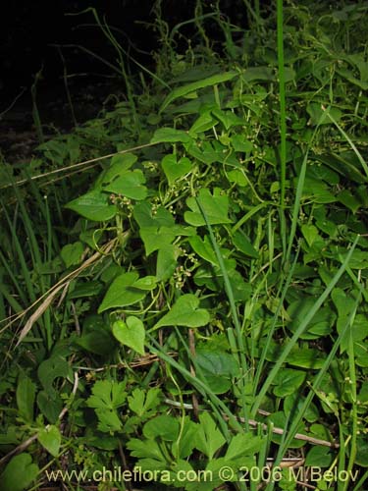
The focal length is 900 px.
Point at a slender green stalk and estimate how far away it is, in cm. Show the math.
Location: (232, 310)
Endpoints: (196, 198), (247, 428)
Size in the image = sqrt((247 - 196)^2 + (428 - 198)^2) = 236 px
Physical size ≈ 23.0 cm
Distance = focal length * physical size / size in the image = 900 * 23.0 / 236 = 87.7 cm
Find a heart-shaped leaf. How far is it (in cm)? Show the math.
Location: (185, 313)
Endpoints: (154, 326), (205, 309)
Size in the image = sqrt((205 - 154)^2 + (326 - 309)^2) = 54 px
Physical size ≈ 5.0 cm
Distance = focal length * physical size / size in the image = 900 * 5.0 / 54 = 83.3 cm
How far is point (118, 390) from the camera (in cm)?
89.6
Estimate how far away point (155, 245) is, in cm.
84.7
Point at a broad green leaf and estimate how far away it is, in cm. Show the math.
Location: (197, 86)
Endpoints: (162, 104), (236, 72)
Size in the image = sqrt((236 - 162)^2 + (104 - 72)^2) = 81 px
Physical size ≈ 8.7 cm
Distance = focal length * physical size / size in the image = 900 * 8.7 / 81 = 96.7 cm
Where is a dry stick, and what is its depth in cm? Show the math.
Location: (265, 426)
Endpoints: (165, 399), (338, 446)
Size in the image = sqrt((338 - 165)^2 + (446 - 399)^2) = 179 px
Physical size ≈ 17.9 cm
Distance = focal length * physical size / size in the image = 900 * 17.9 / 179 = 90.0 cm
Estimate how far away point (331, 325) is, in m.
0.914
